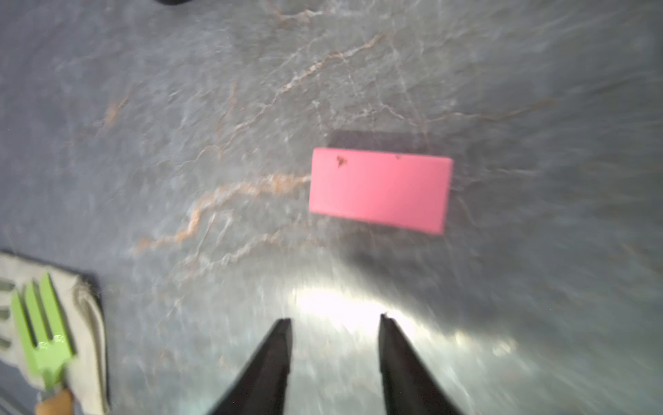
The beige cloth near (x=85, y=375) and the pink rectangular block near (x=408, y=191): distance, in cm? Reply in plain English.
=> The Euclidean distance from the beige cloth near (x=85, y=375) to the pink rectangular block near (x=408, y=191) measures 33.6 centimetres.
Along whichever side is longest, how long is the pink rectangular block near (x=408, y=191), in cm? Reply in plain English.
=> The real-world length of the pink rectangular block near (x=408, y=191) comes to approximately 6.0 centimetres.
